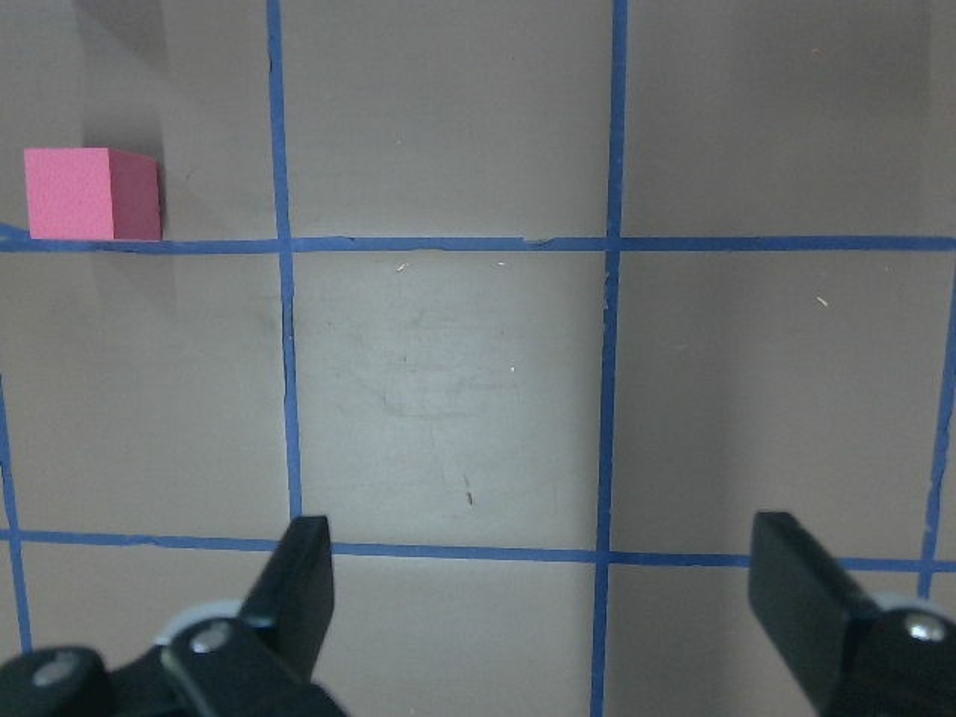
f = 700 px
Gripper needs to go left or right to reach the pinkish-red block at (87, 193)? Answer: Left.
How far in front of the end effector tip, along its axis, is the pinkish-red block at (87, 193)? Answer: ~32.0 cm.
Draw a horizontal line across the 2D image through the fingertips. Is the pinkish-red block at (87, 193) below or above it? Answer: Above.
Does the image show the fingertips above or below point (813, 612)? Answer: Above.
